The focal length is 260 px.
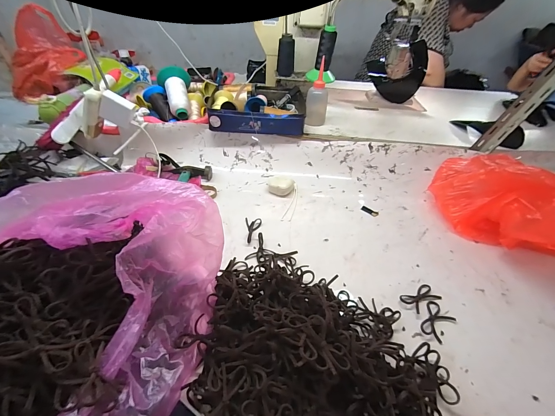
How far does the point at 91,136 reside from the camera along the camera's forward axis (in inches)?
25.52

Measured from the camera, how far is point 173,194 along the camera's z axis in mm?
309

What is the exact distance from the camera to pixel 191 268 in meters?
0.37

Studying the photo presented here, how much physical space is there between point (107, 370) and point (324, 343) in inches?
9.66

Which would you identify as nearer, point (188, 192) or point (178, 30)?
point (188, 192)

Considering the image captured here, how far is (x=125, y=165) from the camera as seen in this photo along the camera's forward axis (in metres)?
0.70

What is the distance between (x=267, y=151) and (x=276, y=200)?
0.512ft

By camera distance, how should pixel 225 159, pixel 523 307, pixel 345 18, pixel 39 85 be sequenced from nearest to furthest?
pixel 523 307, pixel 225 159, pixel 39 85, pixel 345 18

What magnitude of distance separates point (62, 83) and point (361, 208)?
1.04 m

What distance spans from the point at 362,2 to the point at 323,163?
1.46 m

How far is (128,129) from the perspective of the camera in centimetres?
64.3

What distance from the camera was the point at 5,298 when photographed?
12.41 inches

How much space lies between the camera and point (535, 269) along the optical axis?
1.702 ft

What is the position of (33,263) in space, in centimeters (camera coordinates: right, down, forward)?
(-31.3, 7.2, 33.3)

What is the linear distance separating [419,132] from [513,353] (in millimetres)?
570

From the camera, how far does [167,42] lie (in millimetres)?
1732

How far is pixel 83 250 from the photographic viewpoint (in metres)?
0.35

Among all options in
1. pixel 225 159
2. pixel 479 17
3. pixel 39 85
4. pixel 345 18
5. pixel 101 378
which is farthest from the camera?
pixel 345 18

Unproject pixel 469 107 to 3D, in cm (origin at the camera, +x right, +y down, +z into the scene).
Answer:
(79.3, -41.4, 107.1)

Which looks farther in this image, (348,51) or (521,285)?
(348,51)

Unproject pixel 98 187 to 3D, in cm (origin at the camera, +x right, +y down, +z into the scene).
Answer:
(-24.9, -2.8, 36.1)

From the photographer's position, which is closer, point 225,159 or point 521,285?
point 521,285

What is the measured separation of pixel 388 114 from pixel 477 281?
56.0 centimetres
